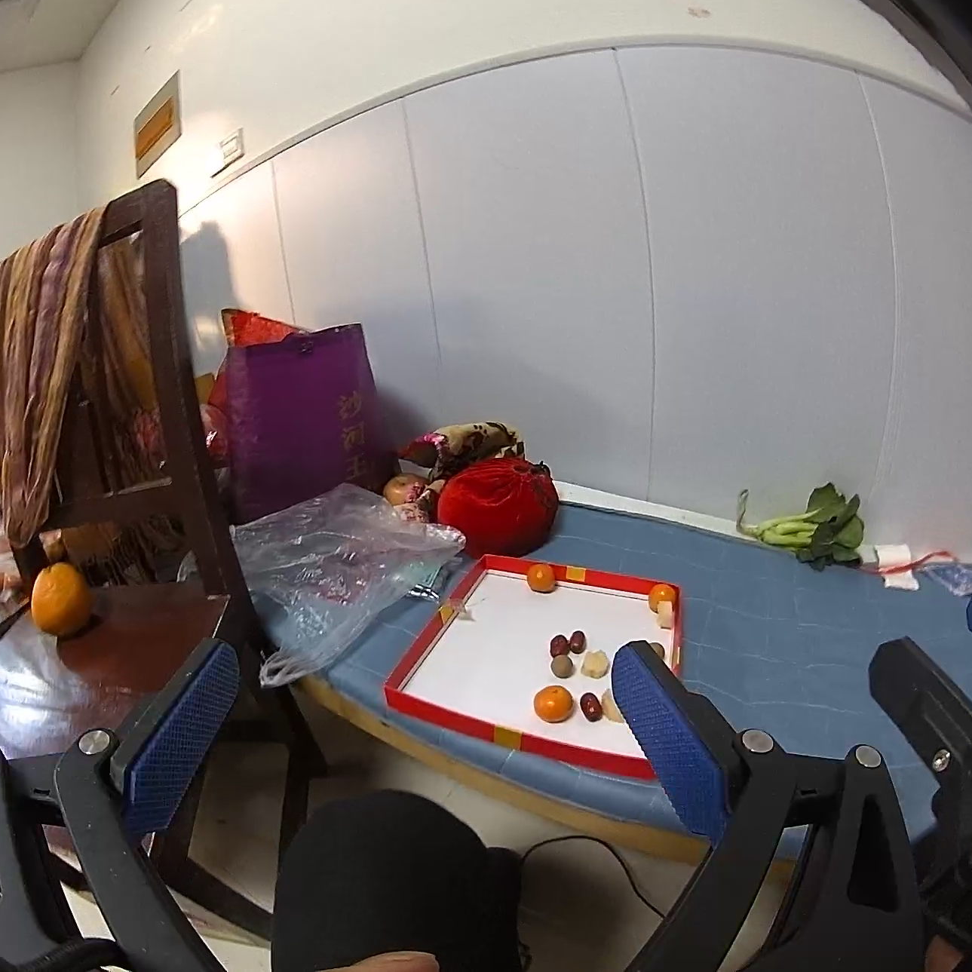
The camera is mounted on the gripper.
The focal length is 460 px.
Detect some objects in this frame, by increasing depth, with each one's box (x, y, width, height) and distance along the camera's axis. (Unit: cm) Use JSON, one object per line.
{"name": "small orange tangerine", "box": [533, 685, 41, 38], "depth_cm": 37.1}
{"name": "large orange fruit", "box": [30, 563, 63, 74], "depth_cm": 41.3}
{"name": "dark wooden chair", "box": [43, 181, 284, 756], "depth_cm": 43.8}
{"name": "small orange tangerine", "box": [526, 563, 31, 30], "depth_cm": 55.0}
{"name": "clear plastic bag", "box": [234, 484, 230, 202], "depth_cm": 56.8}
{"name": "purple paper bag", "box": [225, 324, 172, 199], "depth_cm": 62.5}
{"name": "red velvet pouch", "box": [437, 457, 122, 101], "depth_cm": 62.5}

